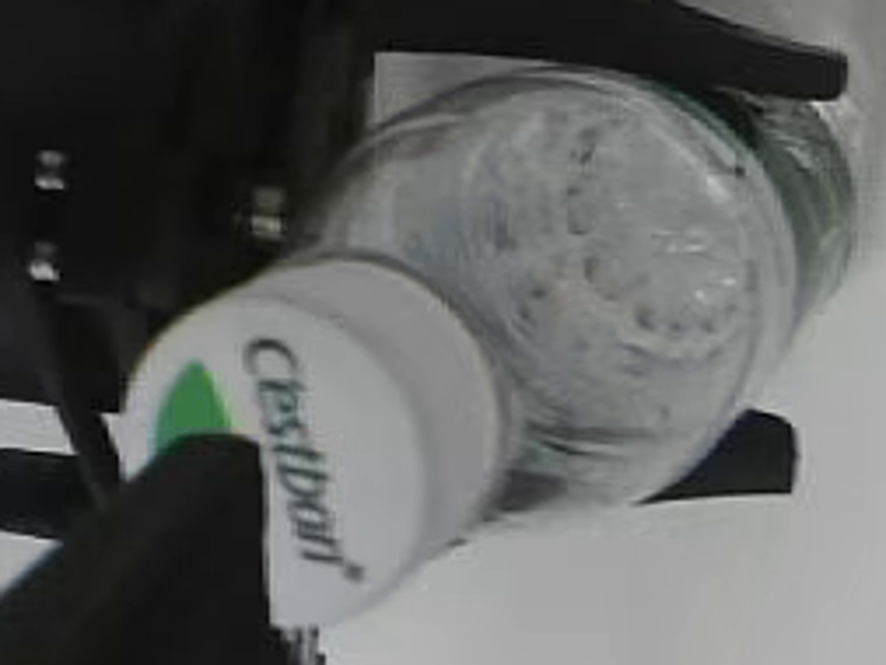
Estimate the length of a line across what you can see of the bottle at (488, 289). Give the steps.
Real span ≈ 5.9 cm
Opposite edges: (355, 151), (674, 481)
Apparent span = sqrt((674 - 355)^2 + (481 - 151)^2) = 459 px
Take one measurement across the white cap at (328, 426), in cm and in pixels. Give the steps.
Real span ≈ 3.2 cm
Opposite edges: (207, 303), (447, 548)
Apparent span = sqrt((447 - 207)^2 + (548 - 303)^2) = 343 px
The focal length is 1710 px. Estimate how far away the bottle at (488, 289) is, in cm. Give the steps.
Distance from the camera = focal length * real span / apparent span = 1710 * 5.9 / 459 = 22.0 cm
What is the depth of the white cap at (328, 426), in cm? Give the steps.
Distance from the camera = focal length * real span / apparent span = 1710 * 3.2 / 343 = 16.0 cm
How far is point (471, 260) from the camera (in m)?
0.215
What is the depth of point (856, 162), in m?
0.309
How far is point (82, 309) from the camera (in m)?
0.229
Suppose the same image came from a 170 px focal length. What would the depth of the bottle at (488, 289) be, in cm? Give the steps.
Distance from the camera = focal length * real span / apparent span = 170 * 5.9 / 459 = 2.2 cm
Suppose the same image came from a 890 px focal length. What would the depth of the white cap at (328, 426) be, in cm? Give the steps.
Distance from the camera = focal length * real span / apparent span = 890 * 3.2 / 343 = 8.3 cm
